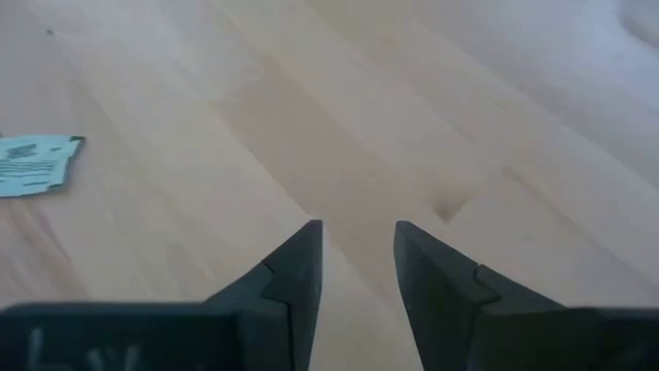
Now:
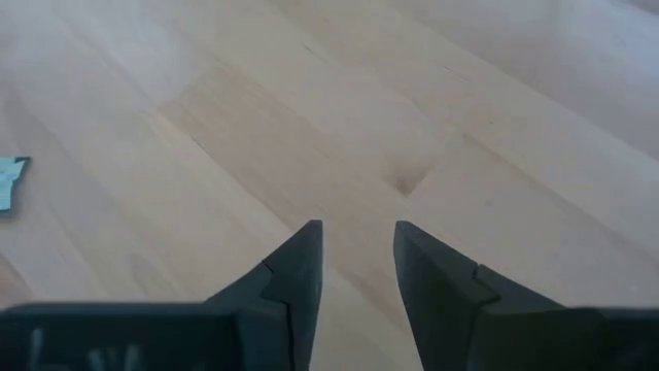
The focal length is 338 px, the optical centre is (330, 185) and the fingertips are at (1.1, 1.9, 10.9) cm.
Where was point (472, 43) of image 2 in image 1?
[517, 80]
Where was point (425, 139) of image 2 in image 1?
[468, 168]
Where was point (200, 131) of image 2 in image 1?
[248, 132]
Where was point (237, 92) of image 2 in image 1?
[286, 99]
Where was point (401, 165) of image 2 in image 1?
[442, 190]
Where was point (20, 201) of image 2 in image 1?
[72, 178]
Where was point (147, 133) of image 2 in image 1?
[198, 128]
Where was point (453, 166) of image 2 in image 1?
[494, 198]
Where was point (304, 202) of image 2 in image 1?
[340, 211]
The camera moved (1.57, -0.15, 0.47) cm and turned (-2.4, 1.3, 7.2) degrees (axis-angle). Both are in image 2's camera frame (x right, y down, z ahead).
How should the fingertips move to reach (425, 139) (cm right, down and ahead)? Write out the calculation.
Match in image 1: (468, 168)
Lens distortion: small
With the camera's turn undone = (468, 168) rotated by (2.4, -1.3, -7.2) degrees = (456, 137)
Parallax in x = 456 - 425 = 31 px
Pixels from centre = 456 - 330 = 126 px
Depth = (focal length × move right - pixels from centre × move ahead) / parallax = (338 × 1.57 - 126 × 0.47) / 31 = (530.66 - 59.22) / 31 = 471.44 / 31 = 15.2 cm
Right of the camera = (x - centre x) × depth / focal length = (425 - 330) × 15.2 / 338 = 4.3 cm
Down from the camera = (y - centre y) × depth / focal length = (139 - 185) × 15.2 / 338 = -2.1 cm
Offset = (right, down, depth) - fingertips = (4.3, -2.1, 15.2) - (1.1, 1.9, 10.9) = (3.2, -4.0, 4.3) cm
Between the fingers? no
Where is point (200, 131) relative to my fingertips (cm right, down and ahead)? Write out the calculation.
Match in image 1: (248, 132)
Lens distortion: small
With the camera's turn undone = (248, 132) rotated by (2.4, -1.3, -7.2) degrees = (232, 128)
Parallax in x = 232 - 200 = 32 px
Pixels from centre = 232 - 330 = -98 px
Depth = (focal length × move right - pixels from centre × move ahead) / parallax = (338 × 1.57 - (-98) × 0.47) / 32 = (530.66 - (-46.06)) / 32 = 576.72 / 32 = 18.0 cm
Right of the camera = (x - centre x) × depth / focal length = (200 - 330) × 18.0 / 338 = -6.9 cm
Down from the camera = (y - centre y) × depth / focal length = (131 - 185) × 18.0 / 338 = -2.9 cm
Offset = (right, down, depth) - fingertips = (-6.9, -2.9, 18.0) - (1.1, 1.9, 10.9) = (-8.0, -4.8, 7.1) cm
Between the fingers? no
